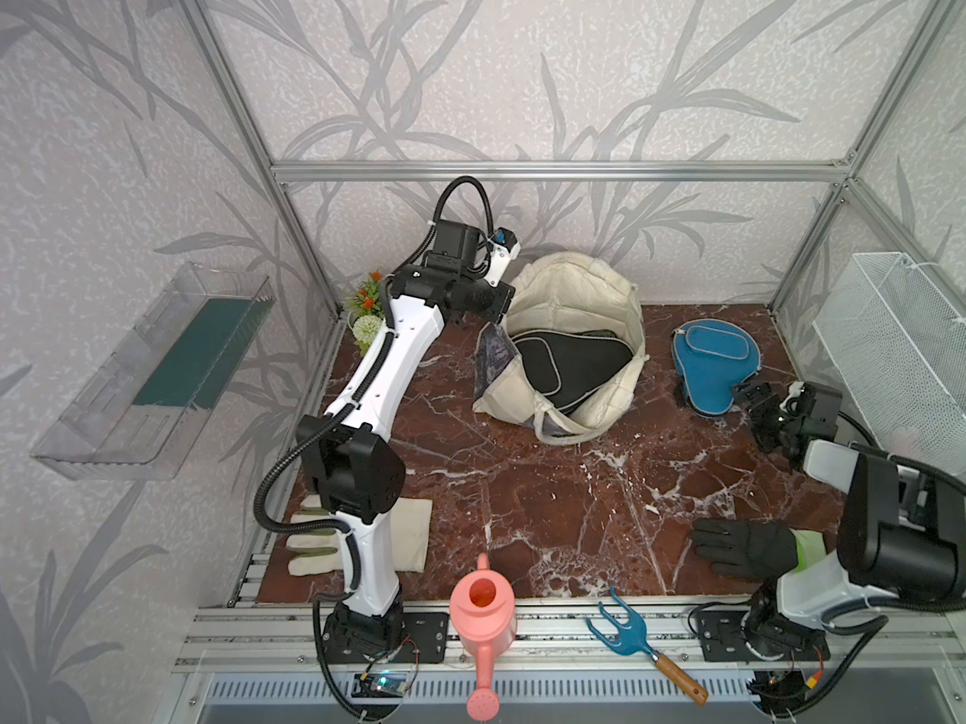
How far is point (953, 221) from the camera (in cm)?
75.6
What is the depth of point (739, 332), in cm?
112.9
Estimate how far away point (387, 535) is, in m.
0.615
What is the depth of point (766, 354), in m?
1.140
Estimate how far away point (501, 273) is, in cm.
75.7
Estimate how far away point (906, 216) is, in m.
0.851
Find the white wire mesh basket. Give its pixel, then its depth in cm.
(937, 398), 63.7 cm
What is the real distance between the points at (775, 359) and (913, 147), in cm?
49.7
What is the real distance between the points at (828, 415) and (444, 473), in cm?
69.3
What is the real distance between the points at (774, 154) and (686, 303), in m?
0.417
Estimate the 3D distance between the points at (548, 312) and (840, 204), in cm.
66.6
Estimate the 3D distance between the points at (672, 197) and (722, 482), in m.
0.620
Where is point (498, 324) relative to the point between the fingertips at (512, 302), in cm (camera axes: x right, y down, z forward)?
-1.7, 4.6, -10.1
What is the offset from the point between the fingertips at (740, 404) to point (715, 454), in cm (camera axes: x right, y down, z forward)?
-5.2, 10.5, 0.0
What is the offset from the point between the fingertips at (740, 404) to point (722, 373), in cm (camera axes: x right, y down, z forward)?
0.5, -5.8, 10.4
